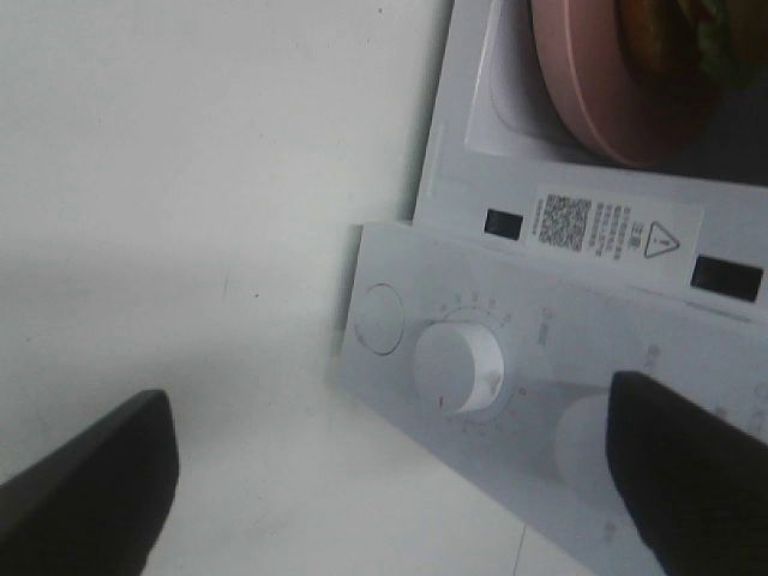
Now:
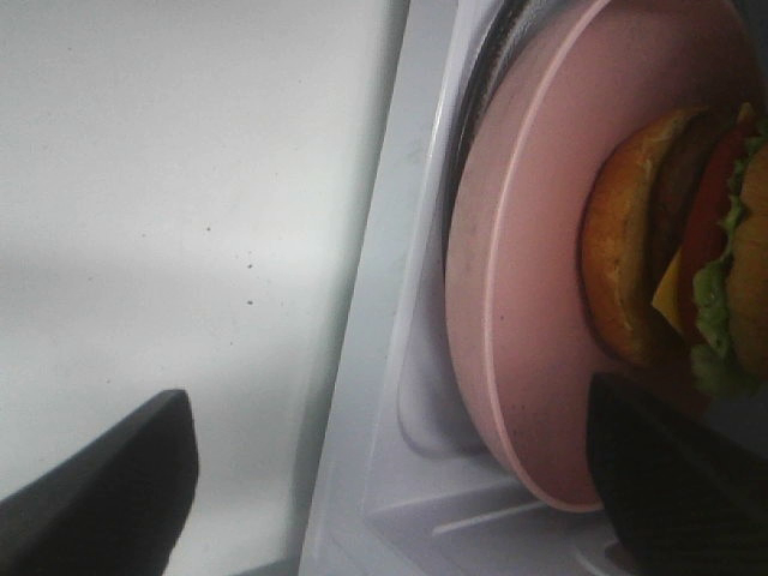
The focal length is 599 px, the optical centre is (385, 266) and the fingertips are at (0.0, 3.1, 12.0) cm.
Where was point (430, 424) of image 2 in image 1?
[516, 115]
